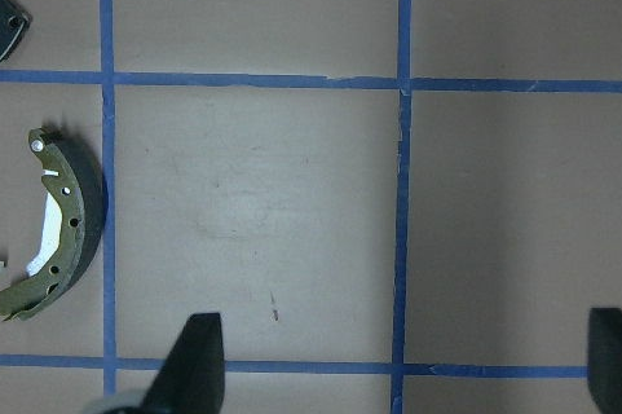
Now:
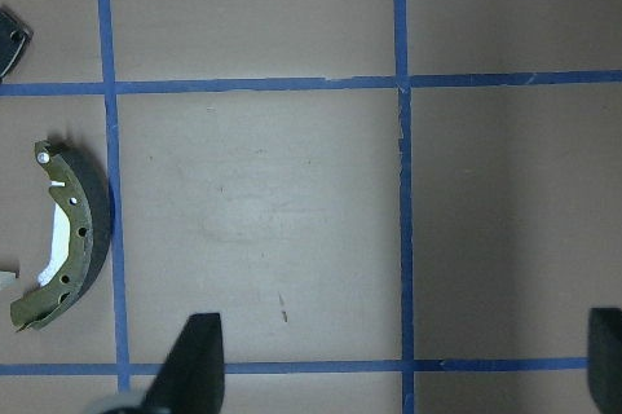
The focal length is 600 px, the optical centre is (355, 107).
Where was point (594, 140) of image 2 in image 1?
[592, 150]
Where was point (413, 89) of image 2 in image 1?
[414, 92]
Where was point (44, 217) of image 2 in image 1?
[36, 207]
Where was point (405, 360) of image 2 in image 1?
[395, 363]
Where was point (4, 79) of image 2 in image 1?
[0, 65]
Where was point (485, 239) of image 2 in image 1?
[480, 245]
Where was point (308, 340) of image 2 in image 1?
[298, 340]
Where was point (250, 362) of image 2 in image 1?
[238, 361]
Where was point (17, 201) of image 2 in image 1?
[9, 188]
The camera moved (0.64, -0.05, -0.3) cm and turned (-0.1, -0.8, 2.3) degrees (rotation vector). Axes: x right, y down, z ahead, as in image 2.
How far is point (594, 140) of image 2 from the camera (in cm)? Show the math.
Match in image 1: (592, 150)
Lens distortion: small
With the camera's turn undone = (592, 150) rotated by (0.1, 0.8, -2.3) degrees = (603, 139)
Parallax in x = 603 - 594 = 9 px, too small to triangulate
Depth ≈ 48.9 cm
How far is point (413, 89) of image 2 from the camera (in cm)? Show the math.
Match in image 1: (414, 92)
Lens distortion: small
With the camera's turn undone = (414, 92) rotated by (0.1, 0.8, -2.3) degrees = (422, 88)
Parallax in x = 422 - 413 = 9 px, too small to triangulate
Depth ≈ 48.7 cm
